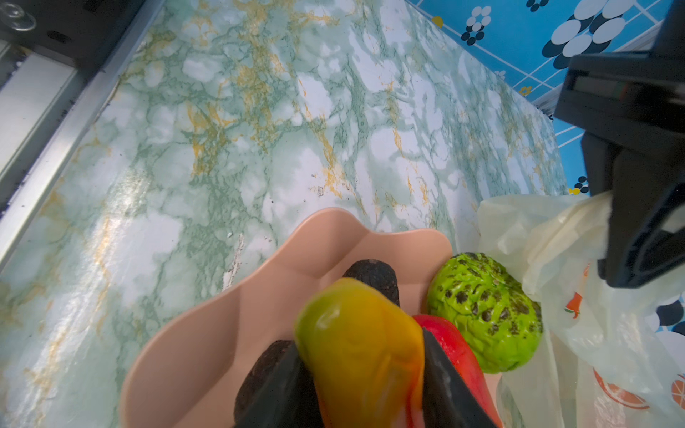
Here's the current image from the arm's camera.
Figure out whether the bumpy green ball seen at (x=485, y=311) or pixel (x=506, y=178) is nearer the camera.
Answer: The closer one is the bumpy green ball seen at (x=485, y=311).
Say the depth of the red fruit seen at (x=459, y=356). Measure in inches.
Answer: Depth: 5 inches.
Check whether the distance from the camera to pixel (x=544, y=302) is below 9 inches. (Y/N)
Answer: Y
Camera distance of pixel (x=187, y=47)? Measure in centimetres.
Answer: Depth: 20 centimetres.
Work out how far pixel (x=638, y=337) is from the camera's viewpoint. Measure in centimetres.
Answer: I'd say 14 centimetres.
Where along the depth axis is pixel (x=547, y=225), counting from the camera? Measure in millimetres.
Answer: It's about 129 millimetres away.
